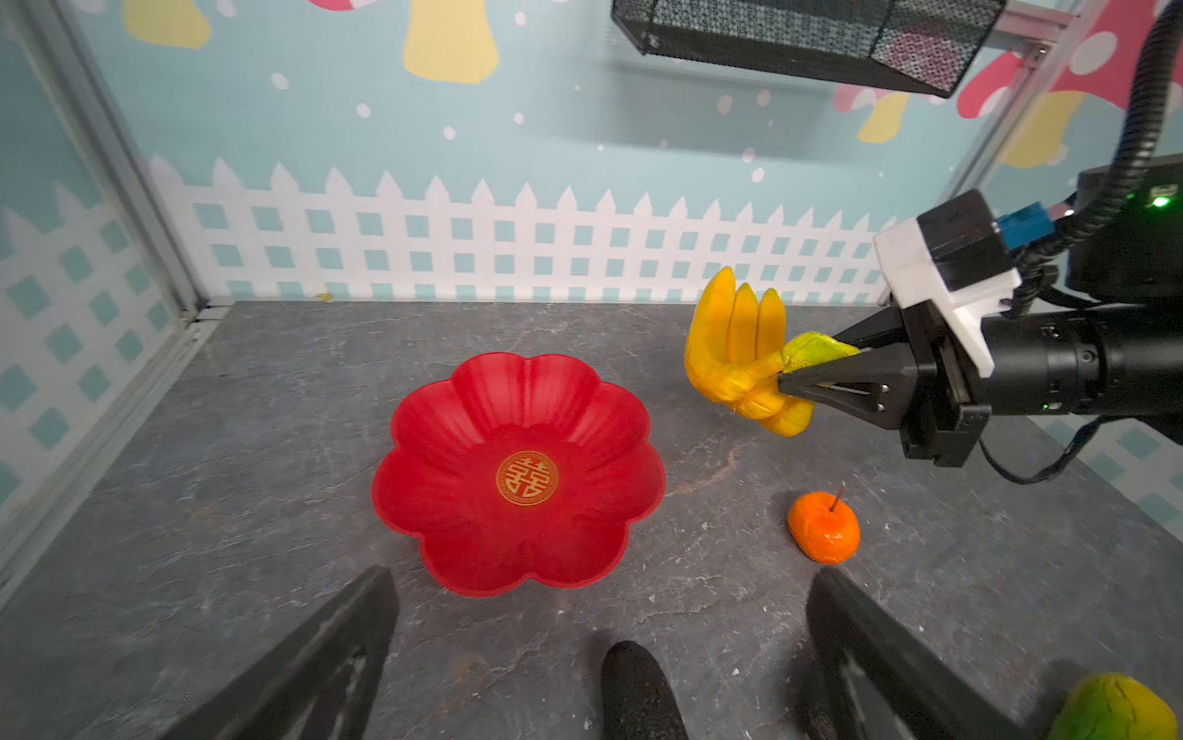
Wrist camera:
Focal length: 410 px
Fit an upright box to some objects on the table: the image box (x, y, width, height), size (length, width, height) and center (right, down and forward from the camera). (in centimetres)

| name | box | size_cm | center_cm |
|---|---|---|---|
| red flower-shaped plate | [372, 353, 293, 244] | [24.1, 23.3, 4.5] | [-6.2, 8.4, 40.2] |

